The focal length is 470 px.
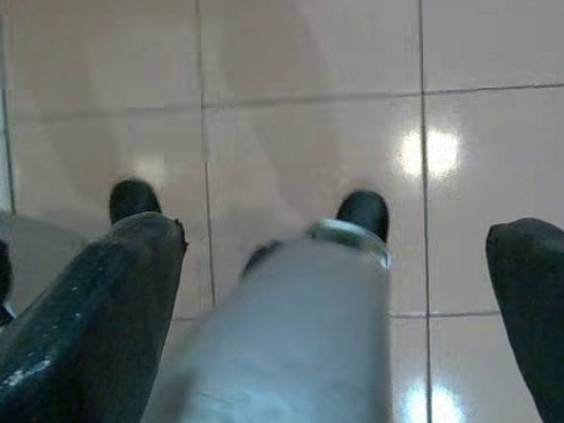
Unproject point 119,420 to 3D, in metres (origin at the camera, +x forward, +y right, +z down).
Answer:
(0.073, -0.025, 0.032)

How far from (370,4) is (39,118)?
0.489 meters

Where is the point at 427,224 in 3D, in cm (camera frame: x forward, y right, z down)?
(62.4, 19.7, 1.8)

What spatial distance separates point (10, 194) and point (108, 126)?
175 millimetres

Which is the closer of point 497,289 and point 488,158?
point 497,289

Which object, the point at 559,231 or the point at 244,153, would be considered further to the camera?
the point at 244,153

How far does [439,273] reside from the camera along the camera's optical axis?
2.053ft

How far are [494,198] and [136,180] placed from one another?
1.616 feet

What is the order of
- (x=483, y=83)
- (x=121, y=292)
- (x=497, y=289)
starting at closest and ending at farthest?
1. (x=121, y=292)
2. (x=497, y=289)
3. (x=483, y=83)

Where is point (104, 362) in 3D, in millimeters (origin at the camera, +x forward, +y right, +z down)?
(67, -25, 21)

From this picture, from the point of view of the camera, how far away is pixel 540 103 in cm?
58.9

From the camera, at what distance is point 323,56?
0.623 metres

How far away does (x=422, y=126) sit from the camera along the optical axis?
616 millimetres

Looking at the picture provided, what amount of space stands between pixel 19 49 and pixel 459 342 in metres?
0.735

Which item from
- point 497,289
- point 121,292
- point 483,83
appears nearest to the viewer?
point 121,292

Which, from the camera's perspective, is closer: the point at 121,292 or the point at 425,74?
the point at 121,292

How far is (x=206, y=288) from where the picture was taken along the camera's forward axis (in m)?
0.662

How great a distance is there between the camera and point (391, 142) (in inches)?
24.38

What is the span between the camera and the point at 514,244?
0.087 meters

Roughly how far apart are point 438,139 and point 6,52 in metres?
0.615

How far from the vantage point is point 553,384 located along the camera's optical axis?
73 mm

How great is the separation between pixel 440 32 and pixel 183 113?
0.362 m

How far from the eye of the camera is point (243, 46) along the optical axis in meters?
0.638
